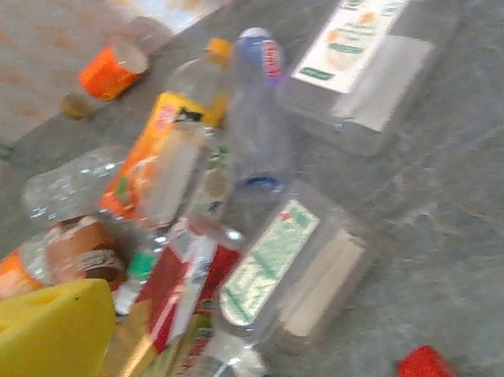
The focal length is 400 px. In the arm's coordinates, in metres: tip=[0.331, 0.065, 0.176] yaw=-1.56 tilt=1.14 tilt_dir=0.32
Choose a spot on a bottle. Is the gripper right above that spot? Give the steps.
Bottle: pixel (364, 64)
Going straight down, the gripper lands at: (484, 359)
Offset right in the picture: about -0.023 m
Offset up in the picture: about 0.176 m
Picture right, in the arm's axes = (cos(yaw), sin(yaw)) = (cos(-1.56), sin(-1.56)) = (0.011, -1.000)
Picture up, in the arm's axes = (-sin(yaw), cos(yaw)) = (1.000, 0.011)
Move = offset right * picture right + offset up * picture up = -0.023 * (0.011, -1.000) + 0.176 * (1.000, 0.011) = (0.176, 0.025) m
Target = tip + move = (0.331, 0.065) + (0.176, 0.025) = (0.507, 0.090) m
Length of the move = sqrt(0.176^2 + 0.025^2) = 0.178 m
Lined up (within 0.02 m)? 0.178 >= 0.02, so no
